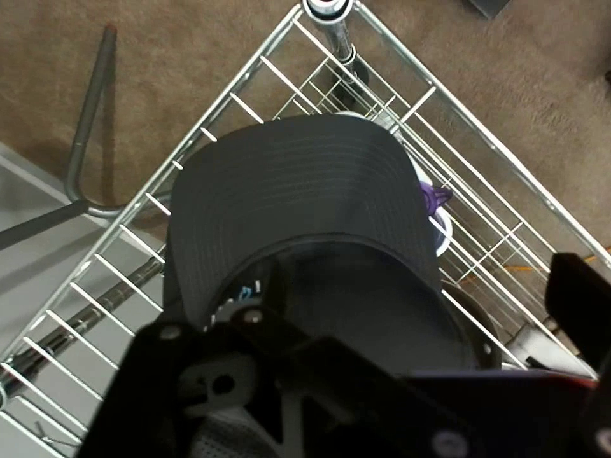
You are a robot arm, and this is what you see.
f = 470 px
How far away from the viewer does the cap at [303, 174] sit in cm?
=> 26 cm
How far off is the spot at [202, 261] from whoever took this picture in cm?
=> 26 cm
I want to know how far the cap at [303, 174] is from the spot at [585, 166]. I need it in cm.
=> 130 cm
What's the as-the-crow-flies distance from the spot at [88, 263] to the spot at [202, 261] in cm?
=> 13 cm
